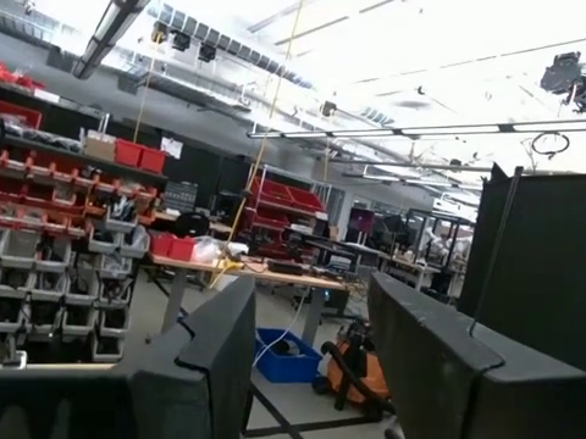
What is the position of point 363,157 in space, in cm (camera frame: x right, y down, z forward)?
(102.1, -90.7, 584.8)

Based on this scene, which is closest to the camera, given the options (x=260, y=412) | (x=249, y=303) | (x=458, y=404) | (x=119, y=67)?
(x=458, y=404)

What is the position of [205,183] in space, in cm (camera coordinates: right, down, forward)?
(-112.5, -46.1, 498.5)

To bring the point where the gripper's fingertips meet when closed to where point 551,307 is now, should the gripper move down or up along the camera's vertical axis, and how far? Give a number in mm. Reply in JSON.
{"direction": "down", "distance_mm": 423}

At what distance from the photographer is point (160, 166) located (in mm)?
2131

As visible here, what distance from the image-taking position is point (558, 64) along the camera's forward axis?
382.3cm

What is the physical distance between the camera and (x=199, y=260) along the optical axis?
231.6cm

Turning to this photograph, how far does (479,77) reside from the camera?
438.1 cm

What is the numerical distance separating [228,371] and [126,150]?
2.177 meters

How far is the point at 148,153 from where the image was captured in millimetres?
2088

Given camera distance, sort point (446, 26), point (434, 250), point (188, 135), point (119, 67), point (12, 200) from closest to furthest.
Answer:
point (12, 200) < point (446, 26) < point (119, 67) < point (188, 135) < point (434, 250)

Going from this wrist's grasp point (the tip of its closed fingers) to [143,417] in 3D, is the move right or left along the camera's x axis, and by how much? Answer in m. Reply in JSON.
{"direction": "left", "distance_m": 0.019}

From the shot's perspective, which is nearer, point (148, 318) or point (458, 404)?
point (458, 404)

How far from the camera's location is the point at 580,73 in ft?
12.631

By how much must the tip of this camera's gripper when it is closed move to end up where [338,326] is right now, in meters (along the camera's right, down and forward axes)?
(0.474, 1.116, 4.089)

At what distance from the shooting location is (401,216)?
19.685 ft

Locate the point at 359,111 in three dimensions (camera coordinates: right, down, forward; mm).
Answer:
(908, -1493, 5484)

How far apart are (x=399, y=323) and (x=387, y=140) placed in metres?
5.943

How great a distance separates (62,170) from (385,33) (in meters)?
3.470

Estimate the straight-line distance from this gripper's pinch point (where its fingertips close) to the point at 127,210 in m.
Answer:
2.117

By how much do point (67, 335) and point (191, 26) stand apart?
3.295m

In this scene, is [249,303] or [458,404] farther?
[249,303]

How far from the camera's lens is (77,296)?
6.415ft

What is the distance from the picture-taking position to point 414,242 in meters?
6.034

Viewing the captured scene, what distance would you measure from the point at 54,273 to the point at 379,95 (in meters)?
4.473

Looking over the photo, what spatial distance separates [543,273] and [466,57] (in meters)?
2.901

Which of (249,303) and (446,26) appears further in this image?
(446,26)
